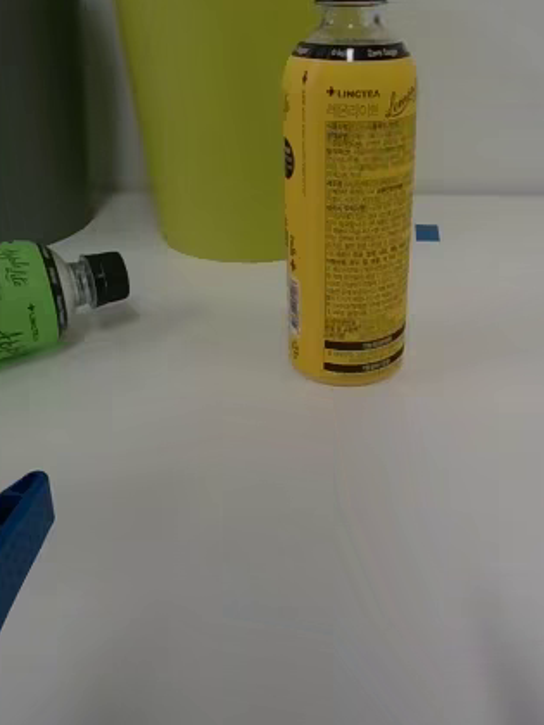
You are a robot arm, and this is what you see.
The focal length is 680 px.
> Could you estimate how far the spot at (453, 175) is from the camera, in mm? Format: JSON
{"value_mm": 626}
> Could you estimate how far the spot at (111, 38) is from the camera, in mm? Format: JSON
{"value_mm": 576}
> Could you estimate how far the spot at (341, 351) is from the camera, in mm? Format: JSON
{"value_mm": 345}
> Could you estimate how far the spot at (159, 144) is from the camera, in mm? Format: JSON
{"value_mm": 477}
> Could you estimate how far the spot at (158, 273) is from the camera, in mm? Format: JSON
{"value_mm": 491}
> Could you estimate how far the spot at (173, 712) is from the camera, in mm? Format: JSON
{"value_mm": 215}
